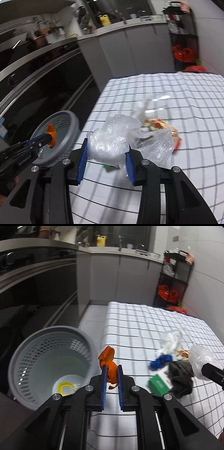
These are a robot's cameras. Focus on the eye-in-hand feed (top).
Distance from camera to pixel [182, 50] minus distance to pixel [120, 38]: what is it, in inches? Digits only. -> -15.1
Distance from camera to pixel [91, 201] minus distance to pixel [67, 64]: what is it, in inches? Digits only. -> -20.4
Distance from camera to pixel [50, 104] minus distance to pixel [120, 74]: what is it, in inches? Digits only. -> -35.7
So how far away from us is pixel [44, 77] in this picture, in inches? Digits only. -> 19.6
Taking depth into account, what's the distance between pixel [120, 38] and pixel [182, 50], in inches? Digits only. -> 29.1
